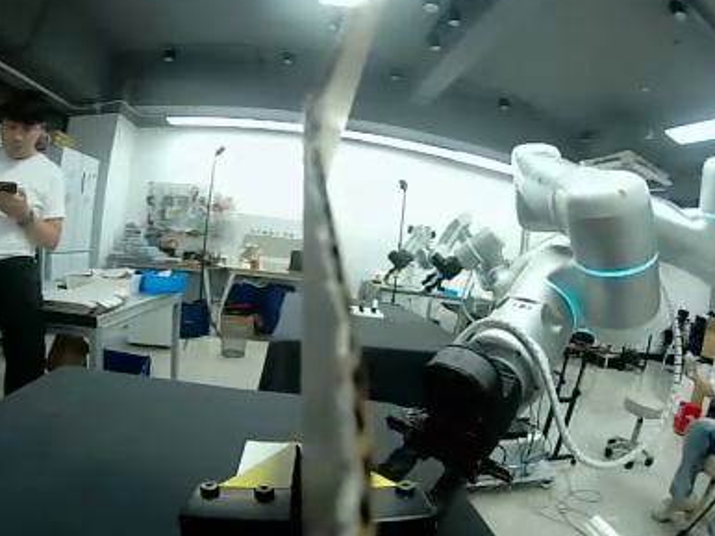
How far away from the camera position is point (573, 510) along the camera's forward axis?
4.566 feet

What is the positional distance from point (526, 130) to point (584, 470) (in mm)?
4407

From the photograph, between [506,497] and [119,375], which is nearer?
[119,375]

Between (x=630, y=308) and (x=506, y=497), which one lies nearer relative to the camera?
(x=630, y=308)

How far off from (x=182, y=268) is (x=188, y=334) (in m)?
0.828

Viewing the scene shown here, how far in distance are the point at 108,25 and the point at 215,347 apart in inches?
147.79

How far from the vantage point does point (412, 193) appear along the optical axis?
16.406 ft

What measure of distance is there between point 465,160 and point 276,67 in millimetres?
2759

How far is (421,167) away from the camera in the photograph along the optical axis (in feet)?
16.546

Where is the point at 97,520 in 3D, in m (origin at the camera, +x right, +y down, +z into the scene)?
(-0.242, 0.236, 0.249)

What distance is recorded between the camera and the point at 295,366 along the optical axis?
1.118 m

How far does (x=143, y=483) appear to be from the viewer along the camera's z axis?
0.332 metres

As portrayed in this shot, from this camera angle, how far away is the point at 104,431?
1.363ft

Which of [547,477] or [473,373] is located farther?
[547,477]

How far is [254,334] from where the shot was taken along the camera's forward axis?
3996 mm

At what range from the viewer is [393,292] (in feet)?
12.960

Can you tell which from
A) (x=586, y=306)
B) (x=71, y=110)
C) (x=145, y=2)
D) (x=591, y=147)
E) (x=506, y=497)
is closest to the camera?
(x=586, y=306)

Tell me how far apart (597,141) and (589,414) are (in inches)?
151.89

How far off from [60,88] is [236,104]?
2111 millimetres

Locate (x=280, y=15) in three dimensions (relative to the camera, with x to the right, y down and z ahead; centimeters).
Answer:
(-65.9, -253.2, 323.5)

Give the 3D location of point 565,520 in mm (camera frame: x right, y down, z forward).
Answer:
(1005, 1092, 1319)

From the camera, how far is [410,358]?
1.187m

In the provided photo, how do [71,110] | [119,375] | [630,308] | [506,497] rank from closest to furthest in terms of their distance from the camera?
[630,308] → [119,375] → [506,497] → [71,110]
